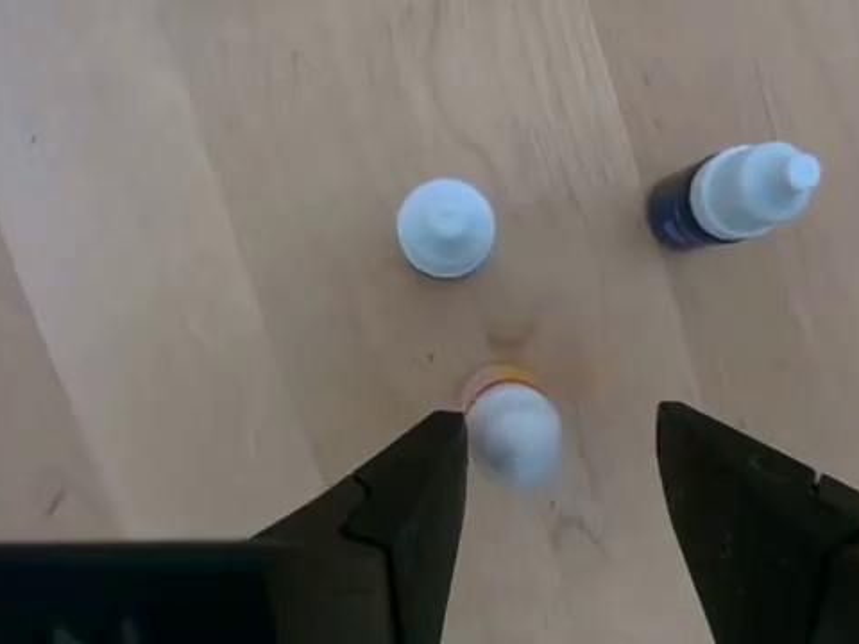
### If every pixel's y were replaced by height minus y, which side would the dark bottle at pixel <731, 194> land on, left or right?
Right.

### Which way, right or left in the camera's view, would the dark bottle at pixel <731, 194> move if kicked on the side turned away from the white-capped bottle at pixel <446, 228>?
Left.

